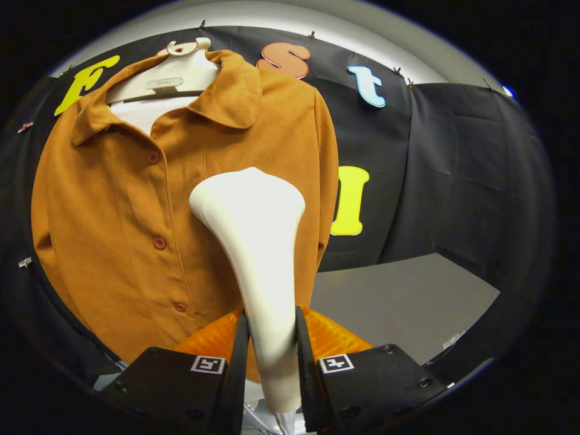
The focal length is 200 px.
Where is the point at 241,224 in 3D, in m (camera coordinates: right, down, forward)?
(-0.031, 0.005, 0.127)

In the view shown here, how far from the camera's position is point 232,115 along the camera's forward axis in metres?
0.16

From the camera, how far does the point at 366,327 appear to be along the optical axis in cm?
24.3

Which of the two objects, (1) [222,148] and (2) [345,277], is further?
(2) [345,277]

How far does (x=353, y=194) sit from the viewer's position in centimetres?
77.8

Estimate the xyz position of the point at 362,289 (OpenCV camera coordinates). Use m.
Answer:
(0.141, 0.154, 0.336)

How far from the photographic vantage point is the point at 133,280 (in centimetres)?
16.3

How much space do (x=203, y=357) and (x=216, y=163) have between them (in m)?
0.18

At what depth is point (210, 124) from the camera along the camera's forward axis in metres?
0.16

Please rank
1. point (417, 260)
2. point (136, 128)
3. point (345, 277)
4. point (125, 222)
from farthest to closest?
point (417, 260) → point (345, 277) → point (125, 222) → point (136, 128)

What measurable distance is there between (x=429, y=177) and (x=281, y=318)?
39.42 inches

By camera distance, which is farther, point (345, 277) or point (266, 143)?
point (345, 277)

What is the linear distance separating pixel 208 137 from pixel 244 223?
113mm

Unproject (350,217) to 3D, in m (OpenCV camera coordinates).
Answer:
(0.256, 0.000, 0.808)

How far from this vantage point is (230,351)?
74 mm

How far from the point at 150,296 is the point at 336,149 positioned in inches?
12.28

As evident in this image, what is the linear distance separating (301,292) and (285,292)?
0.398 ft

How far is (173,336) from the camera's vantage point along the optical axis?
0.595ft

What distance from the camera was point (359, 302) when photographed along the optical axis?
30.1 centimetres

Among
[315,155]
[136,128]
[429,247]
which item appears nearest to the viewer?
[136,128]

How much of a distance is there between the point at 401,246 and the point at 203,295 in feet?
3.13

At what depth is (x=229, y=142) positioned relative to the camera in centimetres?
17.6

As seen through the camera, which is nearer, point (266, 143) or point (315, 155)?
point (266, 143)
